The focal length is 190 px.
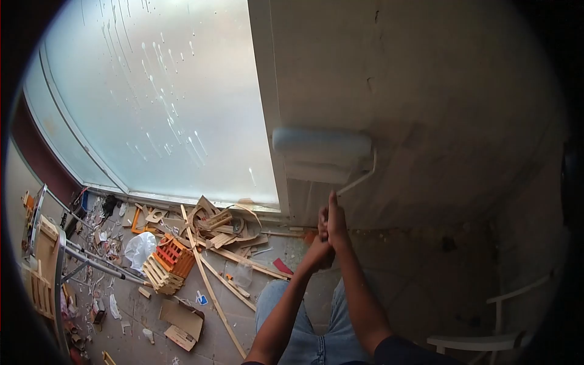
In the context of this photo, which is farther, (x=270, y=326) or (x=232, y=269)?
(x=232, y=269)

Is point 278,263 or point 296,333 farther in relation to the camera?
point 278,263

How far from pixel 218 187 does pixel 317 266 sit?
25.19 inches

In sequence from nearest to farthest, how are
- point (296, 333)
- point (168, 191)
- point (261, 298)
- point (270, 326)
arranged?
point (270, 326) < point (296, 333) < point (261, 298) < point (168, 191)

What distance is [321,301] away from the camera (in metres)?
0.76

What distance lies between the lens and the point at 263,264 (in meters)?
0.84

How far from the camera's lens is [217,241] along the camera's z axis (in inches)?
34.10

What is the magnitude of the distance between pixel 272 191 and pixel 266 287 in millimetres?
400

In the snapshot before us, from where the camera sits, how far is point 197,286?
30.68 inches

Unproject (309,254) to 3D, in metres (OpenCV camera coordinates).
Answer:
(0.045, 0.168, 0.422)

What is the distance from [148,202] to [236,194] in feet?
2.42

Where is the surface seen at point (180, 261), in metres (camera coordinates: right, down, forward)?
(-0.541, 0.382, 0.734)

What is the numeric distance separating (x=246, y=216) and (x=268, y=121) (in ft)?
1.97

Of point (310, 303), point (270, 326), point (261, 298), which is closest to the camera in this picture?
point (270, 326)

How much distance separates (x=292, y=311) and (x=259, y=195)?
1.958 ft

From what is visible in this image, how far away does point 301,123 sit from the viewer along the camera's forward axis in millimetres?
420

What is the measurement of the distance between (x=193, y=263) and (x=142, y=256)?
378 millimetres

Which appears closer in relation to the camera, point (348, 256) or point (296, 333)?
point (348, 256)

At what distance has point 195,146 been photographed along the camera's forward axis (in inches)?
24.62

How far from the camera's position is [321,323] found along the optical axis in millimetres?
719

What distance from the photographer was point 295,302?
369mm

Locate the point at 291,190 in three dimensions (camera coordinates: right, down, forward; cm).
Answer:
(0.0, 2.5, 68.6)

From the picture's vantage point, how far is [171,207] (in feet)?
3.20
